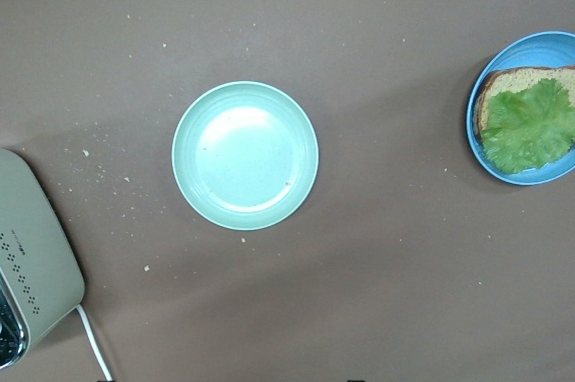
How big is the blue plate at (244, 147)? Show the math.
Actual span ~ 19.7 cm
Opposite edges: (245, 82), (245, 229)
Span in pixels = 229 - 82 = 147 px
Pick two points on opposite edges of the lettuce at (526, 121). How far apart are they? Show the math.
Actual span ~ 10.7 cm
Opposite edges: (518, 93), (541, 166)
Span in pixels = sqrt((541 - 518)**2 + (166 - 93)**2) = 77 px
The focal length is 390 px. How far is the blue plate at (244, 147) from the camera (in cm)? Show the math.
Distance = focal length * actual span / span in pixels = 390 * 19.7 / 147 = 52.3 cm
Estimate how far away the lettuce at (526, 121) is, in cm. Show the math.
Distance = focal length * actual span / span in pixels = 390 * 10.7 / 77 = 54.2 cm
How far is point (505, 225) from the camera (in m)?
0.581
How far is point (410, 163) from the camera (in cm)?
55.4
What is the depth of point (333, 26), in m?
0.507
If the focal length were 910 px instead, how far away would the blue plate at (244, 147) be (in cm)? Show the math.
Distance = focal length * actual span / span in pixels = 910 * 19.7 / 147 = 122.0 cm
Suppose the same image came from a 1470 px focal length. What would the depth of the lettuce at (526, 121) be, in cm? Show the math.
Distance = focal length * actual span / span in pixels = 1470 * 10.7 / 77 = 204.3 cm
